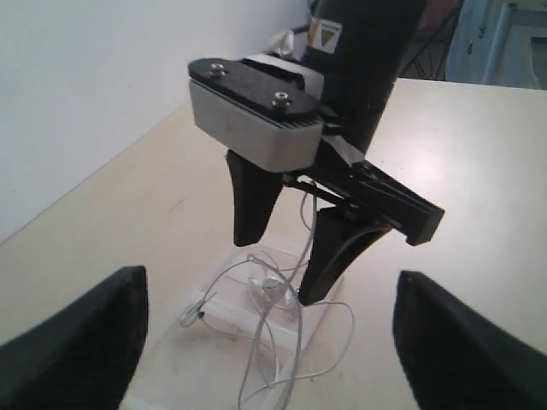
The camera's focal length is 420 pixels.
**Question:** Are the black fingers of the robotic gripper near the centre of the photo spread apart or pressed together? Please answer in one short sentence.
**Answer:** The black fingers are spread apart.

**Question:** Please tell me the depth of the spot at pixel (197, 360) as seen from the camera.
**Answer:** 32.3cm

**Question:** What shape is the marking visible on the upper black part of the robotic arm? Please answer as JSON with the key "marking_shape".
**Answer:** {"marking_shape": "triangle"}

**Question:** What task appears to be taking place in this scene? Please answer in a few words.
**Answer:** Handling a thin white cable

